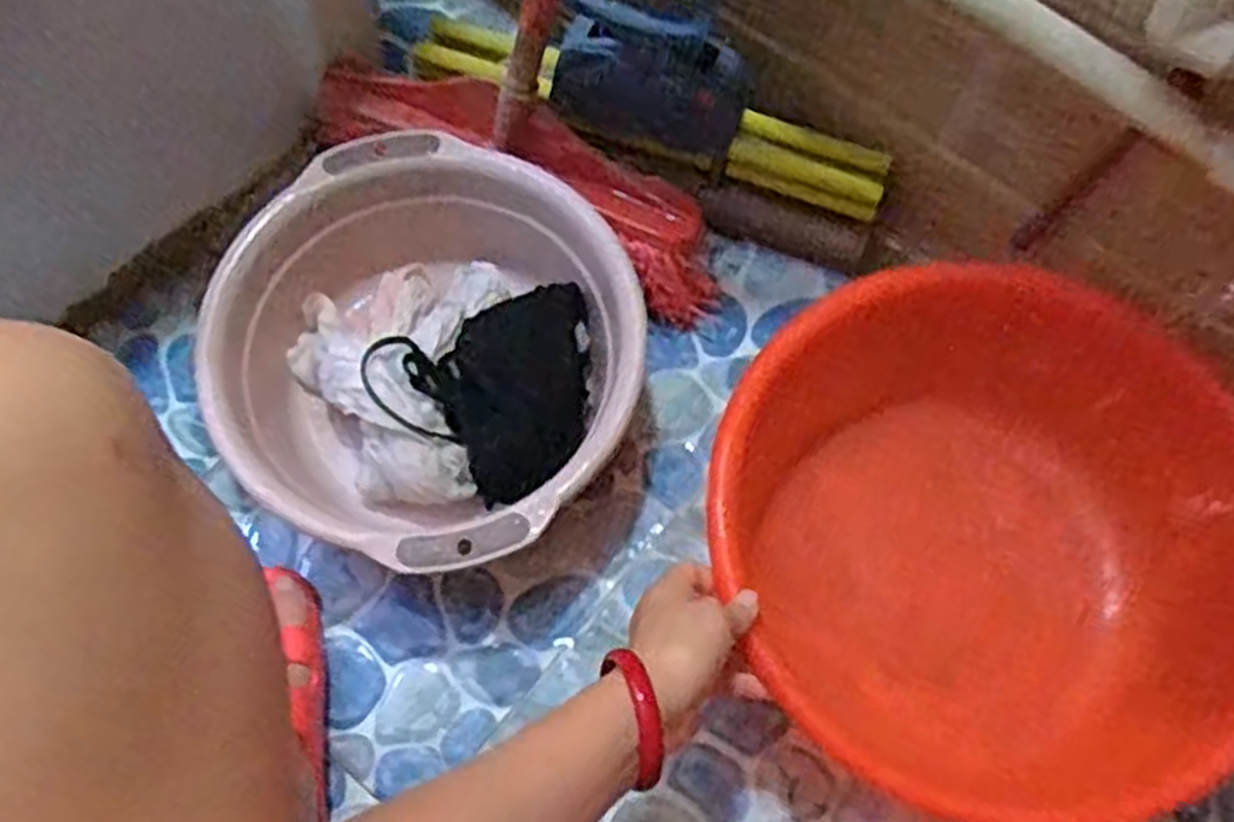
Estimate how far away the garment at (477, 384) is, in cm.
70.5
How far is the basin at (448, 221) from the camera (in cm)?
71.2
